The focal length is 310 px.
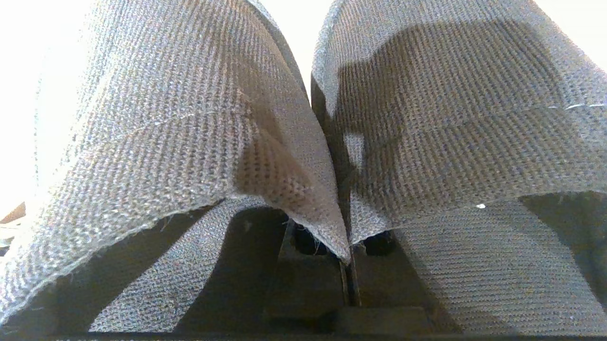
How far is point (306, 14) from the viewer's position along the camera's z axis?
0.426 meters

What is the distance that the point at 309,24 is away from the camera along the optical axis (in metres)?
0.425
